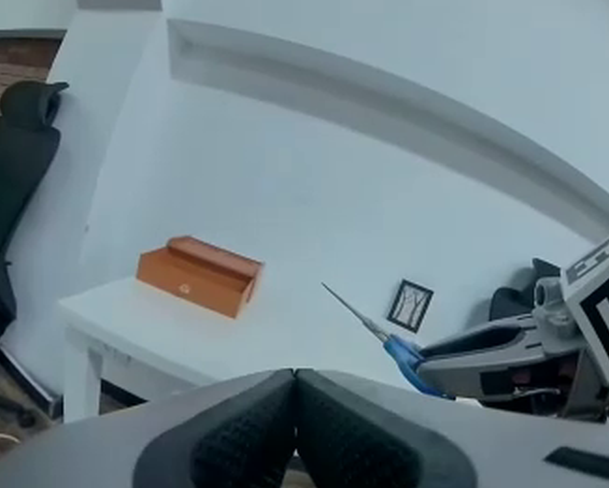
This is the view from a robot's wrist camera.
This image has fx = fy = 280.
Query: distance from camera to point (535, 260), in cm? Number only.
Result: 90.1
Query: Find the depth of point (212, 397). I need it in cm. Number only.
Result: 8.7
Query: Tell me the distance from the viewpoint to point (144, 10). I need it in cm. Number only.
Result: 70.3
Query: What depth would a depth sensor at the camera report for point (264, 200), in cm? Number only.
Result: 94.6
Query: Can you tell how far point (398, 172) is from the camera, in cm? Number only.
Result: 93.5
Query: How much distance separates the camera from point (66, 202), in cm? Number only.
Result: 76.4
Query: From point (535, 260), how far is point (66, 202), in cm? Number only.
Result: 168.1
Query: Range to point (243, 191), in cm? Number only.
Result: 94.4
